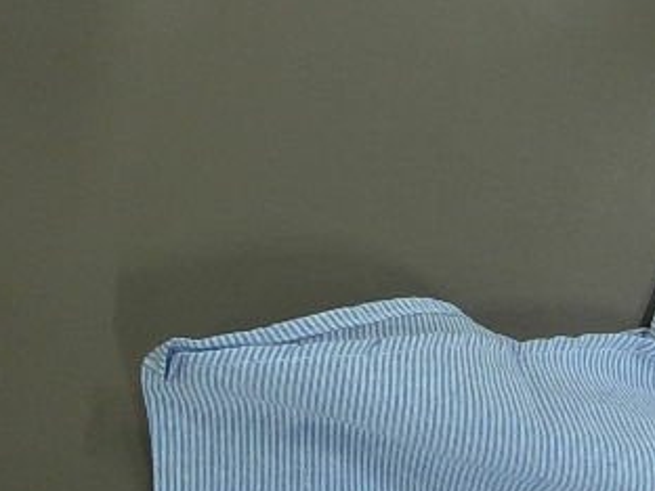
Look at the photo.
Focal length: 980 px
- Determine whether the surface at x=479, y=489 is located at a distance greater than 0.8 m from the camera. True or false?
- false
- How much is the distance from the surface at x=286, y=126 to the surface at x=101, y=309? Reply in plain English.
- As the crow flies, the surface at x=286, y=126 to the surface at x=101, y=309 is 0.099 m.
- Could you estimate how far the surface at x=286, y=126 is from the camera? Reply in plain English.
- Along the camera's viewing axis, the surface at x=286, y=126 is 0.381 m out.
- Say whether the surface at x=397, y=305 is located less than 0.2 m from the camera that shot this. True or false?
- false
